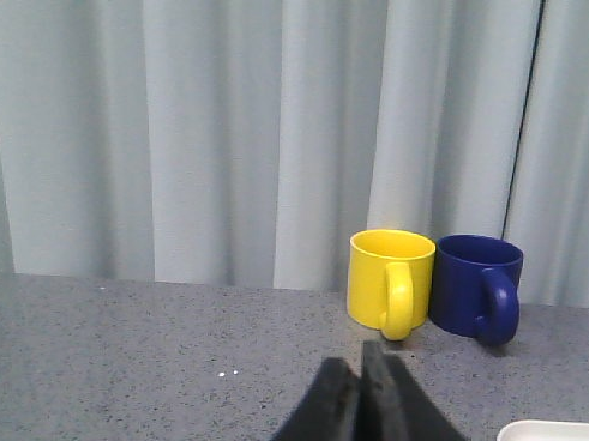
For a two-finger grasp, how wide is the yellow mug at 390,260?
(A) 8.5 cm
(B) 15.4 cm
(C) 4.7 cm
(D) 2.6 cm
(A)
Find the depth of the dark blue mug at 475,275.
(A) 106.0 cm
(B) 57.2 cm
(B)
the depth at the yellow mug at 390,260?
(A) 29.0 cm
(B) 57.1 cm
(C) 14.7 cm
(B)
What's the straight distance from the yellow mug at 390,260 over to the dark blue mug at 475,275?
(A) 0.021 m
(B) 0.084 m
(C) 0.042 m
(B)
